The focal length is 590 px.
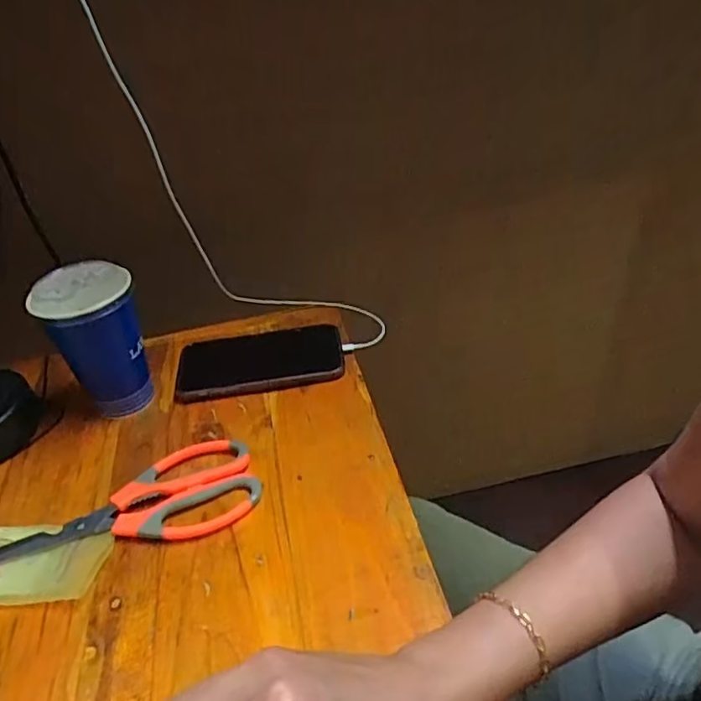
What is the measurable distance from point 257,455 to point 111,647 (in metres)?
0.16

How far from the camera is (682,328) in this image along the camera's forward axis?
0.99m

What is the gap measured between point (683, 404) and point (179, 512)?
1.03 m

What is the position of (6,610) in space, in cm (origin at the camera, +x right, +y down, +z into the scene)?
(-21.9, 16.5, 37.2)

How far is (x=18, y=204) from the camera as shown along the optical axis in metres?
0.48

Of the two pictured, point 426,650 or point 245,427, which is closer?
point 426,650

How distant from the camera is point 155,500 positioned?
42.5 centimetres

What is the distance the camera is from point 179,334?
0.60m

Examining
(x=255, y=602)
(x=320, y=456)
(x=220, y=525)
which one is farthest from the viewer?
(x=320, y=456)

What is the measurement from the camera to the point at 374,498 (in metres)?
0.42

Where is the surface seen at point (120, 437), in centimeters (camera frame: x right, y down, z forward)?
(-19.2, 7.2, 48.9)

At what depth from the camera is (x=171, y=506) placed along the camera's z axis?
1.373 feet

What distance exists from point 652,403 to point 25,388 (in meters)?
1.03

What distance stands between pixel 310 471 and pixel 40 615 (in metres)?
0.20

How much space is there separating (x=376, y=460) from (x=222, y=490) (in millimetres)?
116

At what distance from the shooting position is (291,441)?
1.544 ft

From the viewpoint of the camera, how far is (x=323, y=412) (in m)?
0.50

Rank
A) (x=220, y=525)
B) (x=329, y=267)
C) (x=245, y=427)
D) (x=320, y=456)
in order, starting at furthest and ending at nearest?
(x=329, y=267) → (x=245, y=427) → (x=320, y=456) → (x=220, y=525)

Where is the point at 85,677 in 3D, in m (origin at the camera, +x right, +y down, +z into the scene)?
(-0.152, 0.187, 0.335)

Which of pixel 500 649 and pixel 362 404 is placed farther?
pixel 362 404

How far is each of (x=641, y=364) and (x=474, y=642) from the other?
0.87m

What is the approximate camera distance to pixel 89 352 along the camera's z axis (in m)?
0.47

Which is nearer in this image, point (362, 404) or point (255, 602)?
point (255, 602)
